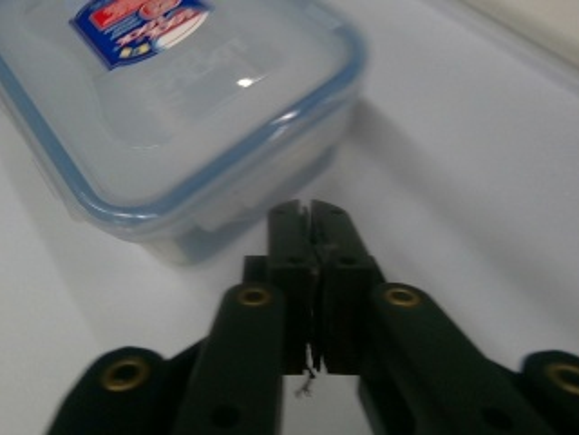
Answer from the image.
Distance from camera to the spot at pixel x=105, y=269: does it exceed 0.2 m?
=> No.
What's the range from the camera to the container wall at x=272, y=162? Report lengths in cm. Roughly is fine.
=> 10 cm.
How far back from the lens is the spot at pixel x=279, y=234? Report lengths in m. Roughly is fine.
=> 0.09 m.
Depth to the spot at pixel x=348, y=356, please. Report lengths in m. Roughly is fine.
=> 0.08 m.
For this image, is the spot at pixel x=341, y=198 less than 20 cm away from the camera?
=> Yes.
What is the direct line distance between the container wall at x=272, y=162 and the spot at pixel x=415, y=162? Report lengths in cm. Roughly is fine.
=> 7 cm.
